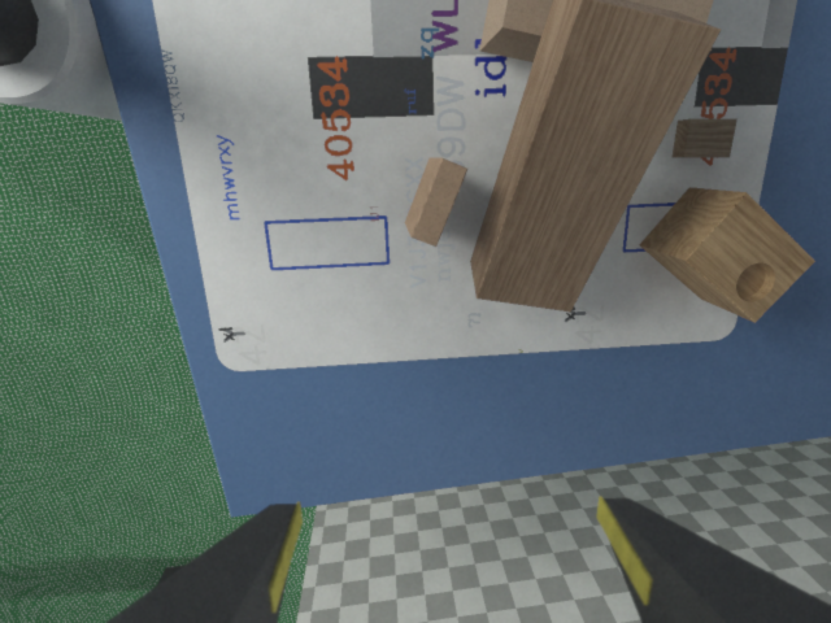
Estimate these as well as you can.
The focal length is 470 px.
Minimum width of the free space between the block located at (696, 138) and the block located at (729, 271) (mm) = 20
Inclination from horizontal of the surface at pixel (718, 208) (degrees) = 90
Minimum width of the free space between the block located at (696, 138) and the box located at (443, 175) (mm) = 156
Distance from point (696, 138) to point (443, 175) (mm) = 185
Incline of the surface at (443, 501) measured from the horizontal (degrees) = 90
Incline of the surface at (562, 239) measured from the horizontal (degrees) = 23
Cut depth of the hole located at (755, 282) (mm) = 8
